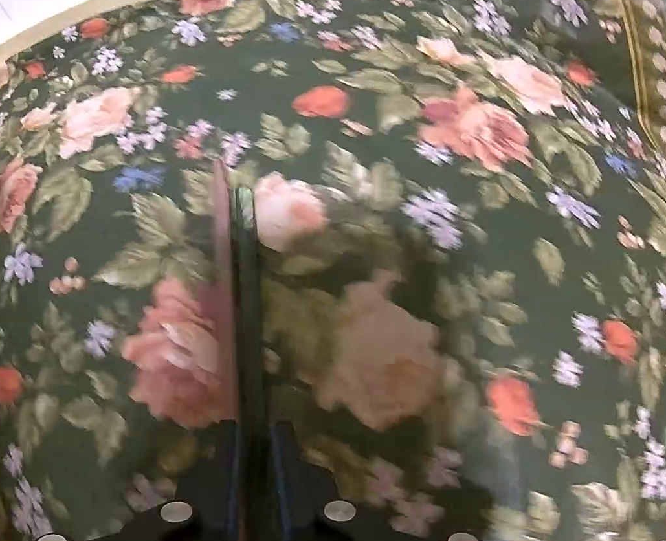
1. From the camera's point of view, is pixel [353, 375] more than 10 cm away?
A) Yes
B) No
A
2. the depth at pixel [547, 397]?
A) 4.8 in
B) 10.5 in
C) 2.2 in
A
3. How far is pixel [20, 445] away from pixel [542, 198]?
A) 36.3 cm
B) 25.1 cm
B
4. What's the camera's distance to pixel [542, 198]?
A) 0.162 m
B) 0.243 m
A
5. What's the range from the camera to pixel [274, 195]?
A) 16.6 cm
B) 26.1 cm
A
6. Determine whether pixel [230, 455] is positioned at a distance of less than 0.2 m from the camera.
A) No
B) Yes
B
